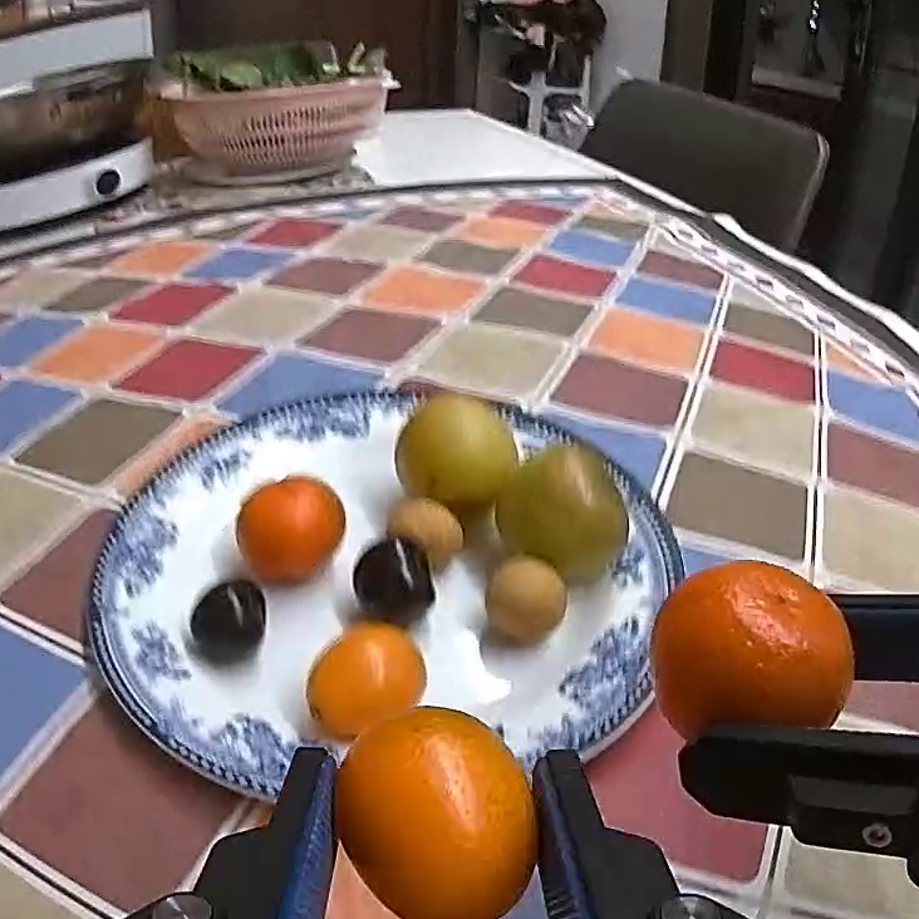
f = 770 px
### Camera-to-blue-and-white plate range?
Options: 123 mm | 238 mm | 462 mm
238 mm

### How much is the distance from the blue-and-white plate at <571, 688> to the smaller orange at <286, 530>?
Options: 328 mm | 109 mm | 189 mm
109 mm

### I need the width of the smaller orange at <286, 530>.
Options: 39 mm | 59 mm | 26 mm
39 mm

